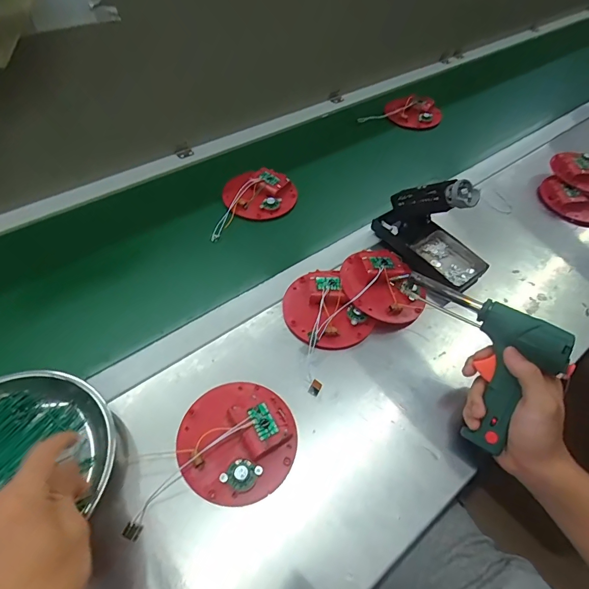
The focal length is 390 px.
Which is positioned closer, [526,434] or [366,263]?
[526,434]

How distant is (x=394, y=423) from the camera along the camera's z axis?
1.424 ft

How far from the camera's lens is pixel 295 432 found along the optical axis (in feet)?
1.365

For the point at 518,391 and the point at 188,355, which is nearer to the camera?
the point at 518,391

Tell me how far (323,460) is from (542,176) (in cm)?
70.4

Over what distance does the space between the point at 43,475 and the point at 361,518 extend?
0.911ft

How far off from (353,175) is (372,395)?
74.1 cm

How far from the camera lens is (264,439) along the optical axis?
1.291 feet

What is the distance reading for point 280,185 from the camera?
2.184ft

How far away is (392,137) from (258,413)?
739 mm

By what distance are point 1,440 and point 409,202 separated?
22.20 inches

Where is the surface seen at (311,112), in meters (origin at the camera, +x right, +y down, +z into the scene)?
(0.040, -0.429, 0.920)

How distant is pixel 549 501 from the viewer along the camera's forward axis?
0.379 m

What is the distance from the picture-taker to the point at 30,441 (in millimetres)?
400

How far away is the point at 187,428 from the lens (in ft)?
1.346

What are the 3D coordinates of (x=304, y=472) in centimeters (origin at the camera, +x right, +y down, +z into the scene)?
(1.0, 18.4, 40.4)

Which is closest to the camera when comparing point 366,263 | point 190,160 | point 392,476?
point 392,476

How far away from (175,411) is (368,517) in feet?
0.758

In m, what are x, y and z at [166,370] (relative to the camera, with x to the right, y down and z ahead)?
(-0.150, 0.089, 0.457)

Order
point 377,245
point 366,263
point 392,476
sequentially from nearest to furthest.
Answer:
point 392,476, point 366,263, point 377,245

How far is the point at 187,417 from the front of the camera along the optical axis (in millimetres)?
416

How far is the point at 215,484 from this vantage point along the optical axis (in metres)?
0.379

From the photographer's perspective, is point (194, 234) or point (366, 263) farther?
point (194, 234)
